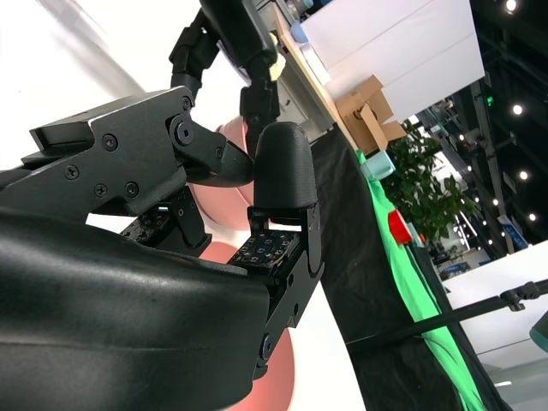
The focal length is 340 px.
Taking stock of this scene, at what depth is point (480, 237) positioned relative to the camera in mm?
4138

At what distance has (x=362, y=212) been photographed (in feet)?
3.159

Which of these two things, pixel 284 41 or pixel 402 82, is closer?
pixel 284 41

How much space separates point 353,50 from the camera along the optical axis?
6.587ft

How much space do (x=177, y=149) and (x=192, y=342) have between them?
0.052 m

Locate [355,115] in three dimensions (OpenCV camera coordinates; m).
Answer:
(0.480, -0.558, 2.039)

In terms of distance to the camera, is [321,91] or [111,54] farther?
[321,91]

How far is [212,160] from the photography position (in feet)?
0.364

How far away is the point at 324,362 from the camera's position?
449mm

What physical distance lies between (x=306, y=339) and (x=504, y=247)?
4.476 metres

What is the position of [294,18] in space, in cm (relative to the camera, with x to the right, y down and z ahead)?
(10.4, -109.9, 194.9)

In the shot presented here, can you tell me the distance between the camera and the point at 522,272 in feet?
8.096

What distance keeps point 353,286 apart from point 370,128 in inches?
52.80

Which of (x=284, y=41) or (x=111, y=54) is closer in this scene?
(x=111, y=54)

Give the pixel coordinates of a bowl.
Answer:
(274,377)

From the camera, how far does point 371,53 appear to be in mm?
2022

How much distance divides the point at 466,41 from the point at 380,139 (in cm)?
77.1

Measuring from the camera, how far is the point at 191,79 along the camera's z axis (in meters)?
0.338
